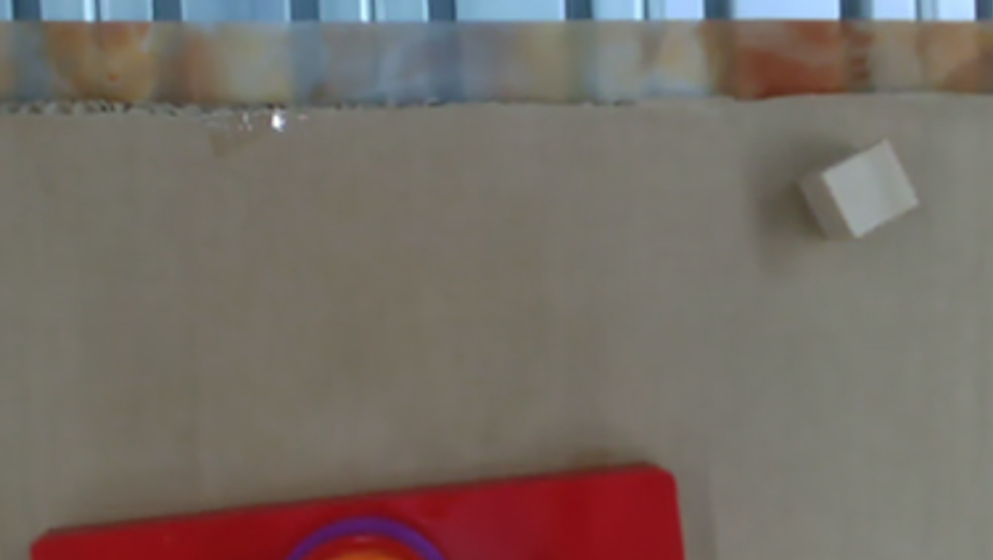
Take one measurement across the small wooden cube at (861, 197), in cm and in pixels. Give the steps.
Physical size ≈ 1.9 cm
Edges: (843, 161), (875, 225)
Apparent size = √((875 - 843)² + (225 - 161)²) = 72 px
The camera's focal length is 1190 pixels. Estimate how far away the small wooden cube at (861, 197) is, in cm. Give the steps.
Distance = focal length · physical size / apparent size = 1190 · 1.9 / 72 = 31.4 cm
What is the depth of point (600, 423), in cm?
34.6
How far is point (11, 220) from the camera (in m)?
0.34
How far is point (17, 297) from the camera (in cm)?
34.2
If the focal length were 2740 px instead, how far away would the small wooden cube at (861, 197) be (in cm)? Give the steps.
Distance = focal length · physical size / apparent size = 2740 · 1.9 / 72 = 72.3 cm
